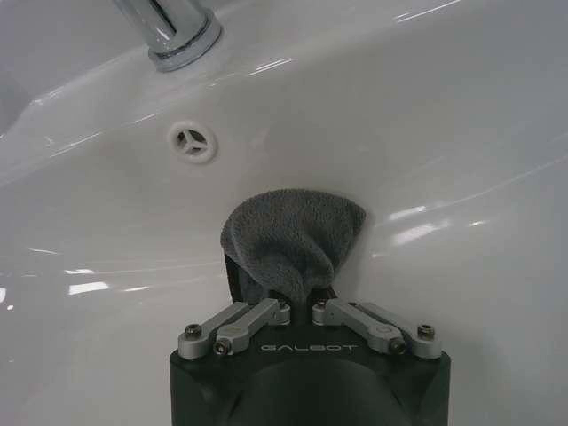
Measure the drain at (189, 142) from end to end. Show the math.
True size ~ 2.9 cm
Opposite edges: (169, 142), (216, 142)
Size in the image = 216 - 169 = 47 px
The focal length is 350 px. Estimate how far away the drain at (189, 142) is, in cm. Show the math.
Distance from the camera = focal length * true size / size in the image = 350 * 2.9 / 47 = 21.6 cm
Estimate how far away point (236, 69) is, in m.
0.18
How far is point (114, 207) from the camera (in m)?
0.24
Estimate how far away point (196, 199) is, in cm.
23.0
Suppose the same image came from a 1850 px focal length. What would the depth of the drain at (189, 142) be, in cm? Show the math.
Distance from the camera = focal length * true size / size in the image = 1850 * 2.9 / 47 = 114.1 cm
